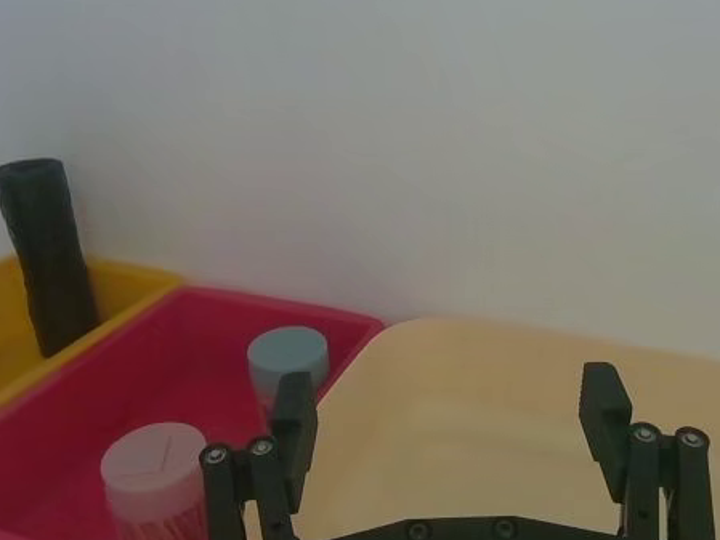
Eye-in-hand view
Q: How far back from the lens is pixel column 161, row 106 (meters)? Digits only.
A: 0.468
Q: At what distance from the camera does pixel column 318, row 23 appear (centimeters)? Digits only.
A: 39.2
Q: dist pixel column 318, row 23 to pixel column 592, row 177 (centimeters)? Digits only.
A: 19.2
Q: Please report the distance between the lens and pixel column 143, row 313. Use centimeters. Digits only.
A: 47.5
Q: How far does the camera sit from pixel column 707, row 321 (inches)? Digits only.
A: 14.5
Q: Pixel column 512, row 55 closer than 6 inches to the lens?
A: No.
